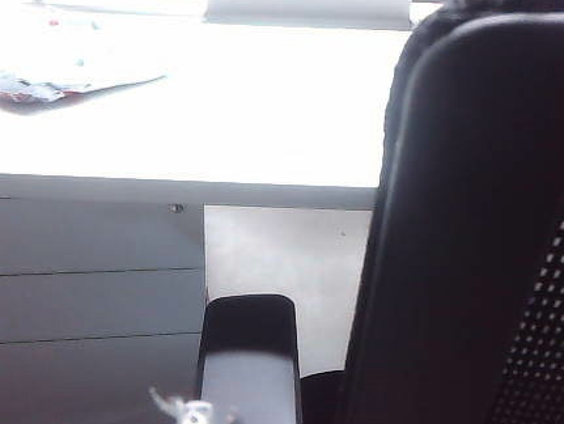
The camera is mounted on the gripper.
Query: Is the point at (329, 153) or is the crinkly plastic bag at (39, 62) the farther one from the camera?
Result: The crinkly plastic bag at (39, 62)
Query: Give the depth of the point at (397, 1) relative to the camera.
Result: About 41.7 in
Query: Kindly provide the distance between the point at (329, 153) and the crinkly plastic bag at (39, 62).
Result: About 14.1 in
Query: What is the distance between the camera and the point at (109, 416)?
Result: About 40.7 in
